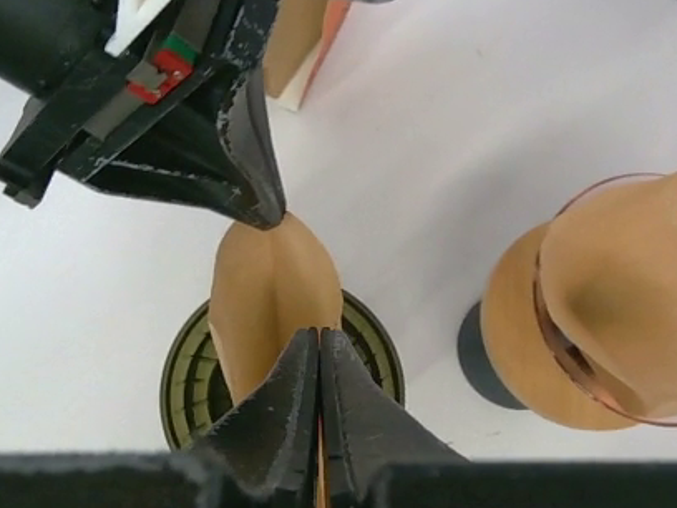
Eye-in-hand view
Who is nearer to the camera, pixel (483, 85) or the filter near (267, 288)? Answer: the filter near (267, 288)
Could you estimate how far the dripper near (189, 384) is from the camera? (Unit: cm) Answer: 27.8 cm
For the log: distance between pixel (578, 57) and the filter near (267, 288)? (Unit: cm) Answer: 42.5 cm
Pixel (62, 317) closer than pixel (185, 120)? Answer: no
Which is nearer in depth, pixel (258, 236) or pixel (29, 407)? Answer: pixel (258, 236)
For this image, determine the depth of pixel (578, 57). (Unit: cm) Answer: 56.7 cm
